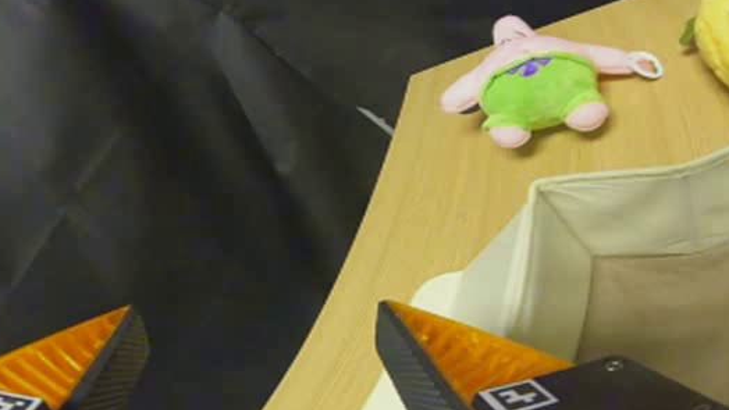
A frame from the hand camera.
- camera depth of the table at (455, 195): 53.8 cm
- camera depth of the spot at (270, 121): 102.5 cm
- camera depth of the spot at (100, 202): 71.0 cm
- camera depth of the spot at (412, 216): 56.1 cm
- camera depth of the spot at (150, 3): 81.0 cm
